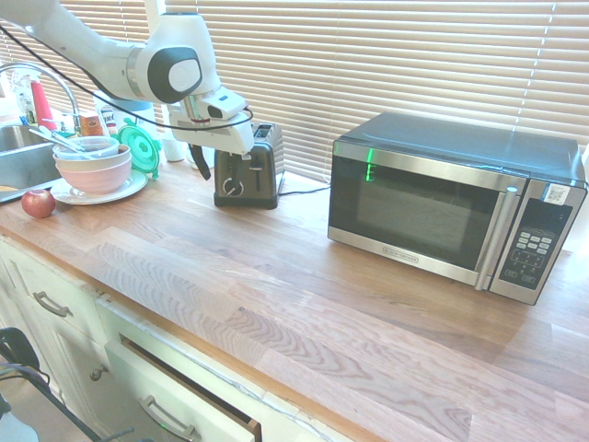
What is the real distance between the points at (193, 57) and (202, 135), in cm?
18.3
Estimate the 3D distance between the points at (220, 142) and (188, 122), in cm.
8.5
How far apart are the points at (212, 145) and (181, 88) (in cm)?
17.2
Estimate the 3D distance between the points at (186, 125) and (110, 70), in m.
0.191
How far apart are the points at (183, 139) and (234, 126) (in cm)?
16.8
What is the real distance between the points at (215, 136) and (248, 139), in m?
0.072
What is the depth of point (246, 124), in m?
0.704
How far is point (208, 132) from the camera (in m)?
0.739
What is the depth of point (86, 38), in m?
0.562
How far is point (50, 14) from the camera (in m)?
0.424
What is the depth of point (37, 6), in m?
0.402
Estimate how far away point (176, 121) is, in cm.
76.8
